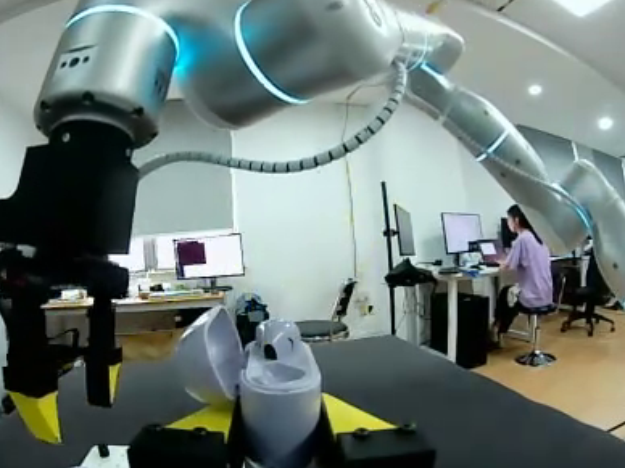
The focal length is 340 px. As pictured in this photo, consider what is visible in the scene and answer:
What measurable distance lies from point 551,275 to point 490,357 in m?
0.831

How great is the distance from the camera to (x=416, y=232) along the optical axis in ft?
10.403

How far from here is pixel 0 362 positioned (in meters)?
1.528

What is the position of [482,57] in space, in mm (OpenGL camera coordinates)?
(1416, 1481, -2268)

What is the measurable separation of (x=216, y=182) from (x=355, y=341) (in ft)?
8.169

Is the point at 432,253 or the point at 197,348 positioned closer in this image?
the point at 197,348

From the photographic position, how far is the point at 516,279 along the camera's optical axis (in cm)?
223.0

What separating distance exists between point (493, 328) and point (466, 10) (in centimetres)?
257.4

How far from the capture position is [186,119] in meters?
2.867

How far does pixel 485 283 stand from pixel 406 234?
1328mm

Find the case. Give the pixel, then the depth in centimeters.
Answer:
[279, 393], 9.4 centimeters

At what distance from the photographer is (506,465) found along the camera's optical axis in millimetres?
202

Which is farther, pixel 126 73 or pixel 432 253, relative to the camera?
pixel 432 253

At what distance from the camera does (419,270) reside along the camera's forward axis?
228.5 cm

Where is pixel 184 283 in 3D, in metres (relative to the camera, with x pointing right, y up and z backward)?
(-1.041, -0.397, -2.605)

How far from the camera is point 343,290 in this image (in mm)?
1631

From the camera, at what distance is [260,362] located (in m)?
0.107

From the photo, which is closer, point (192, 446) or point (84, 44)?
point (192, 446)
